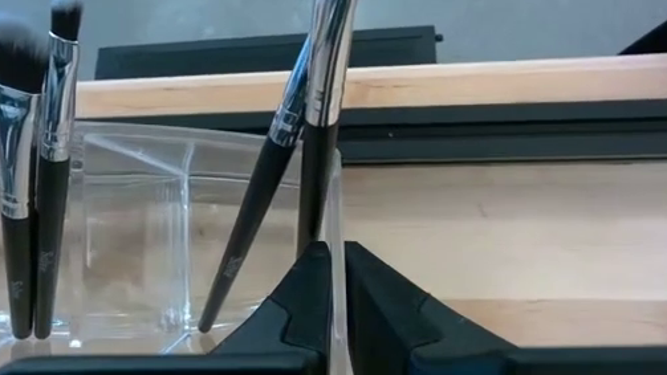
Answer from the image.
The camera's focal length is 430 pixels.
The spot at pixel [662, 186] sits 0.174 meters from the camera.
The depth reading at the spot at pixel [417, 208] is 0.176 meters.
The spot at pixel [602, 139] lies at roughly 0.167 meters from the camera.
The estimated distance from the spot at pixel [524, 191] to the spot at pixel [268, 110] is 0.107 meters.
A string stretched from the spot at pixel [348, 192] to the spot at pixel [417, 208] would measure 0.028 meters.
